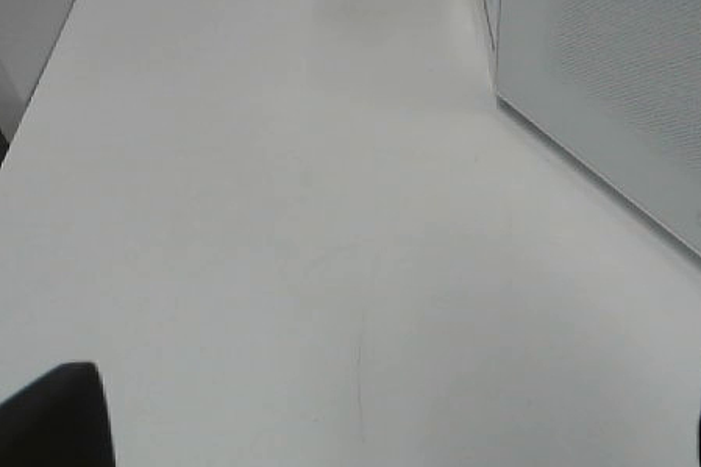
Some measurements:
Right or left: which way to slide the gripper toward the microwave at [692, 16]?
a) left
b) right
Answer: b
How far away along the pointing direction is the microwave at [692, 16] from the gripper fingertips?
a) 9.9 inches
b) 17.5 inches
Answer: a
